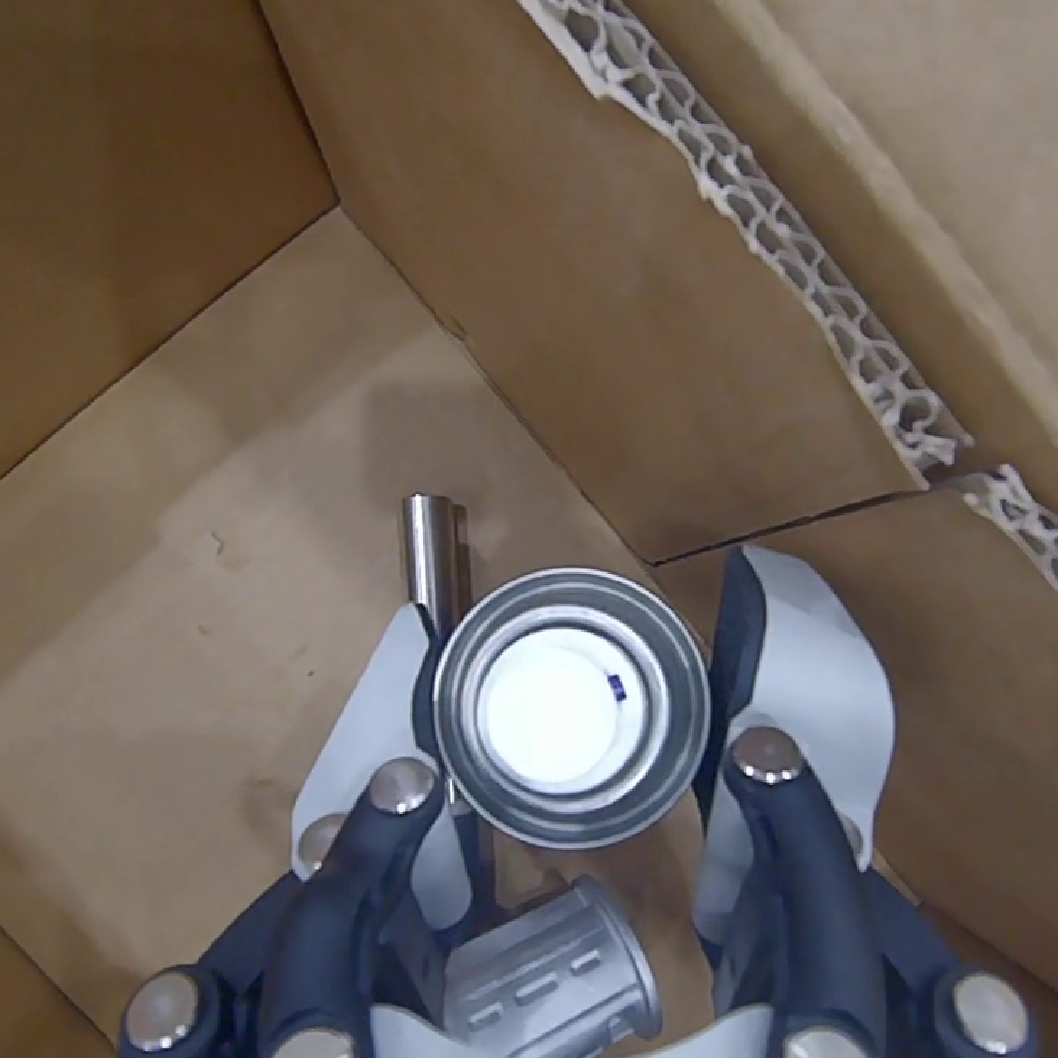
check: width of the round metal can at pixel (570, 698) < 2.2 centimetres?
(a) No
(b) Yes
(a) No
